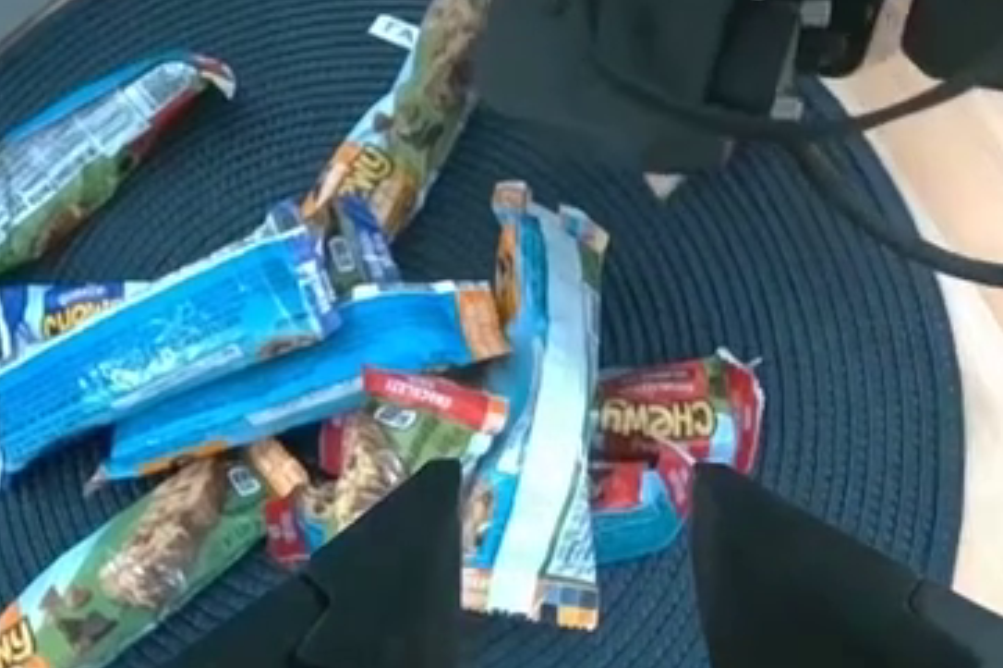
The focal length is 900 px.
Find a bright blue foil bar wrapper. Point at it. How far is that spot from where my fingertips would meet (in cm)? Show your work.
Where the fingertips would meet: at (577, 496), depth ≈ 10.9 cm
Bright blue foil bar wrapper: at (239, 309), depth ≈ 25.5 cm
Ahead = object depth − fingertip depth = 25.5 − 10.9 = 14.6 cm
Right of the fingertips ≈ -8.1 cm
Down from the fingertips ≈ -2.8 cm
Straight-line distance = √(ahead² + right² + down²) = √(14.6² + (-8.1)² + (-2.8)²) = 16.9 cm
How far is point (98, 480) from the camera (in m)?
0.281
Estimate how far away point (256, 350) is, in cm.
25.6
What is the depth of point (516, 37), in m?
0.182
